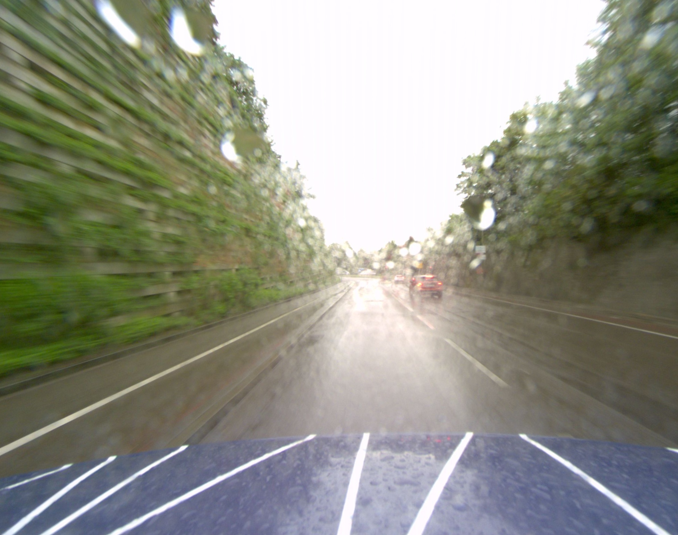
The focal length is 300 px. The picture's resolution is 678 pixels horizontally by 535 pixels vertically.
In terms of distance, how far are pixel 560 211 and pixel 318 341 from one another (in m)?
11.0

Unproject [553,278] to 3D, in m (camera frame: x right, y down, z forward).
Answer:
(10.46, 0.52, 13.85)

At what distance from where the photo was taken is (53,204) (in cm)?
618

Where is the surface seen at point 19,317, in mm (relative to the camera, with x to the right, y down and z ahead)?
(-4381, 714, 4650)

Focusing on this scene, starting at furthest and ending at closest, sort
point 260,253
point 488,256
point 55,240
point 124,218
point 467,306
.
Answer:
point 488,256
point 260,253
point 467,306
point 124,218
point 55,240

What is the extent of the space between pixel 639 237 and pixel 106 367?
14.4 m

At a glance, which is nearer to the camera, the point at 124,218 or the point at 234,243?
the point at 124,218

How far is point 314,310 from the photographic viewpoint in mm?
14197

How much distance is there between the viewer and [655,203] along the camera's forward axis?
366 inches

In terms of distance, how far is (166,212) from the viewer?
33.5 feet

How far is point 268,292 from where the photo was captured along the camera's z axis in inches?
634

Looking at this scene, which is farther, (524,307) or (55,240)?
(524,307)

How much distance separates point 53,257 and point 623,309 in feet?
49.2

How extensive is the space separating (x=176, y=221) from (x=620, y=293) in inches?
596

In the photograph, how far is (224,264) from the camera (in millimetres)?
13115

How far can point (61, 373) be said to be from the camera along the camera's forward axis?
5.01 metres

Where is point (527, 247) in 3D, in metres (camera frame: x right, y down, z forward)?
(11.34, -1.18, 17.26)

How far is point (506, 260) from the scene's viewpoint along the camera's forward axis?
67.3 feet

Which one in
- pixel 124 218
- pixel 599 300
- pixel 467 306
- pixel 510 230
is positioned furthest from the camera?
pixel 510 230

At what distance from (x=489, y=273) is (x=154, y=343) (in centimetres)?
2347

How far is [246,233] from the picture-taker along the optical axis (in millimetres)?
16805

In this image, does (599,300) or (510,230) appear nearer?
(599,300)

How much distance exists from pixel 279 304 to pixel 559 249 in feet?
46.3
